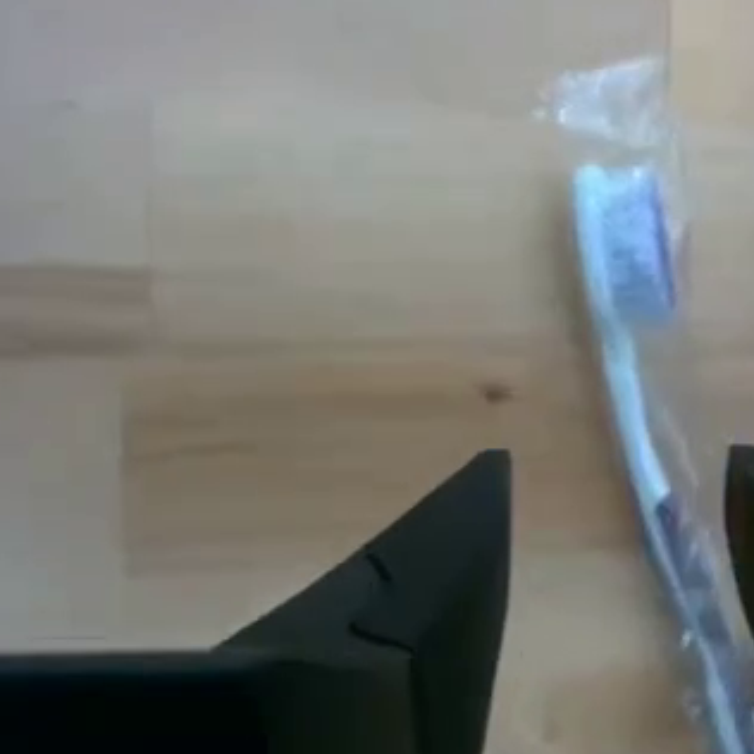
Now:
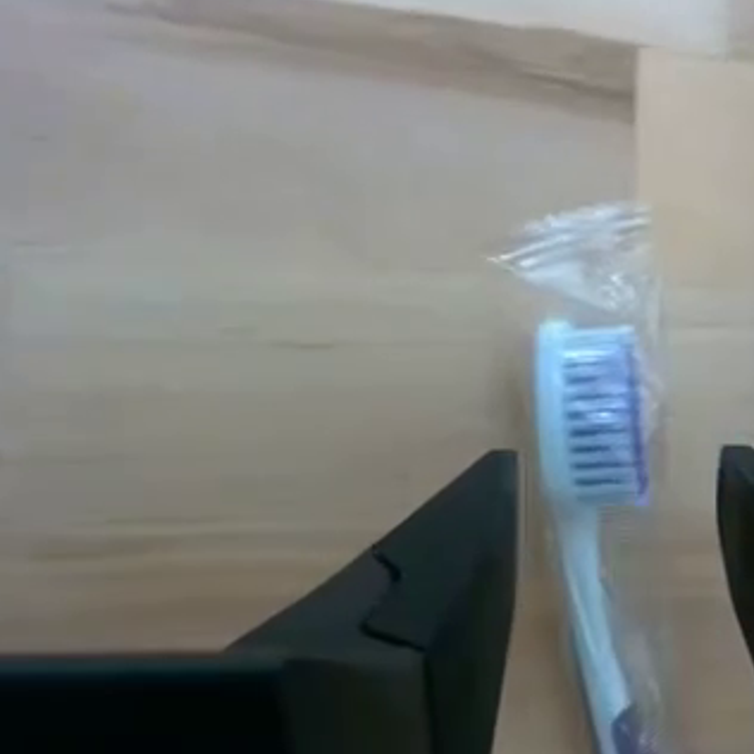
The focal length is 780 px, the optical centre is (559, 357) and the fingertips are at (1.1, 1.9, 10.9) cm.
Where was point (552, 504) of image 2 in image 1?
[595, 321]
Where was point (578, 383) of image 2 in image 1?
[612, 216]
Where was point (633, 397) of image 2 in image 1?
[660, 228]
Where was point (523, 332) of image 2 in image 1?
[565, 175]
